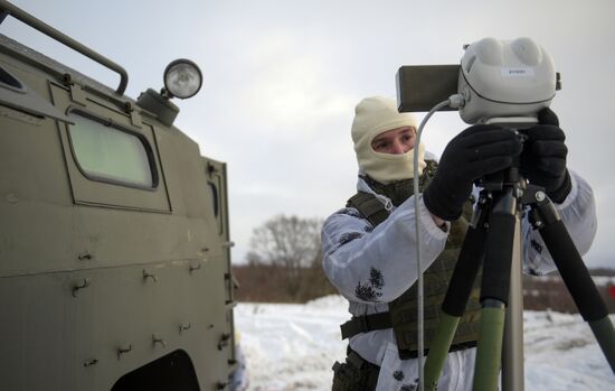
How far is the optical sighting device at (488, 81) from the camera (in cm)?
118.6
